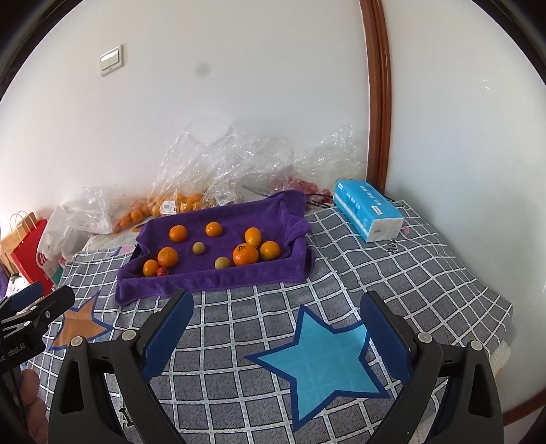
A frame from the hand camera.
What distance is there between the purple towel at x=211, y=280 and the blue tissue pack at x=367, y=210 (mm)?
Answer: 299 mm
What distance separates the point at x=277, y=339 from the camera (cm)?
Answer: 24.2 cm
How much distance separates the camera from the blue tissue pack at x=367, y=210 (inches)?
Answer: 14.5 in
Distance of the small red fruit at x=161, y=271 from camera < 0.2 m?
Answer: no
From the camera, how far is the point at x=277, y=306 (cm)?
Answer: 28.6 cm
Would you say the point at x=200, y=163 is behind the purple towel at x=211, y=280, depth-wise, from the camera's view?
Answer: yes
